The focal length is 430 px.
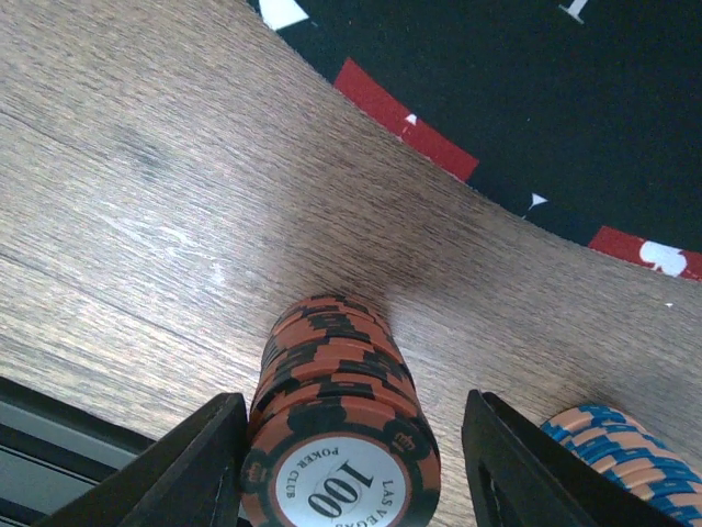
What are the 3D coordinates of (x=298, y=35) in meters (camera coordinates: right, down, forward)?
(-0.013, -0.057, 0.107)

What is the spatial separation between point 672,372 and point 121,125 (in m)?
0.184

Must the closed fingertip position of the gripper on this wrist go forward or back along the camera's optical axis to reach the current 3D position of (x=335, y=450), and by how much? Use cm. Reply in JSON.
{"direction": "back", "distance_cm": 1.7}

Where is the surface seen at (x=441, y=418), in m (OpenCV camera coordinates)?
(0.031, 0.052, 0.143)

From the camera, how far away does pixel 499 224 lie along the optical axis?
4.87 inches

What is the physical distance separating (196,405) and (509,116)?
130 mm

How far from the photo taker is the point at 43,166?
0.118 meters

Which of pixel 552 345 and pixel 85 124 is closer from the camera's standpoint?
pixel 85 124

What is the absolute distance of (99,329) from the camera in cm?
13.3

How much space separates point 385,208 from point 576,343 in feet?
0.247

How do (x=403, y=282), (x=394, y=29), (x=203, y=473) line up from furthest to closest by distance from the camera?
1. (x=403, y=282)
2. (x=394, y=29)
3. (x=203, y=473)

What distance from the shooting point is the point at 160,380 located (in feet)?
0.452

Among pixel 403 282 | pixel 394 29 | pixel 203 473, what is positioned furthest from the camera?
pixel 403 282

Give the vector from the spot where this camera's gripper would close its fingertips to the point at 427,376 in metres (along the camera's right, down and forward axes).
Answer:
(0.024, 0.002, 0.043)

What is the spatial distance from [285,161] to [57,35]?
0.066 meters

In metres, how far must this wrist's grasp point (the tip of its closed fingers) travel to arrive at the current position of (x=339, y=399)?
0.019

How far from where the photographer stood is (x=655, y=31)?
107mm

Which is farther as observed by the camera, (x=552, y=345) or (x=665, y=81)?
(x=552, y=345)

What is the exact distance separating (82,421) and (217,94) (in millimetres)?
115

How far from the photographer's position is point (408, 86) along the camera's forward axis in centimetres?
11.1

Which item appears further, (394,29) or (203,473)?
(394,29)

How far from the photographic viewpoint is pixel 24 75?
111 millimetres

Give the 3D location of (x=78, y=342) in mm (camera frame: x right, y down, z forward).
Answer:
(-85, 25, 134)

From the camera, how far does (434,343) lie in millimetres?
135

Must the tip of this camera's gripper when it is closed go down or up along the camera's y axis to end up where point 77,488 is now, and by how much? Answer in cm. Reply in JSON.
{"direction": "down", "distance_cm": 4.4}

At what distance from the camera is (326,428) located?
77 mm

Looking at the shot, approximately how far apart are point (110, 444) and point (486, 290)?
0.439 feet
